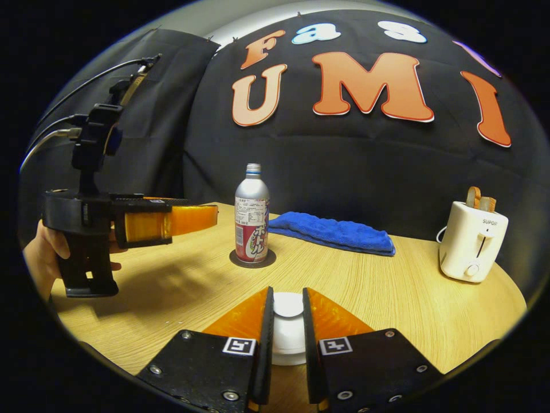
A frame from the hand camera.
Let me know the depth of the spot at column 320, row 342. ~0.063 m.
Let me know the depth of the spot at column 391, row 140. ~0.397 m.
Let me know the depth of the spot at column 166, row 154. ~0.813 m.
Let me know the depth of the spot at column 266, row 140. ~0.639 m.
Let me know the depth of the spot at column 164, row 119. ~0.749 m.
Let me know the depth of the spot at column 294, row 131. ~0.568 m.
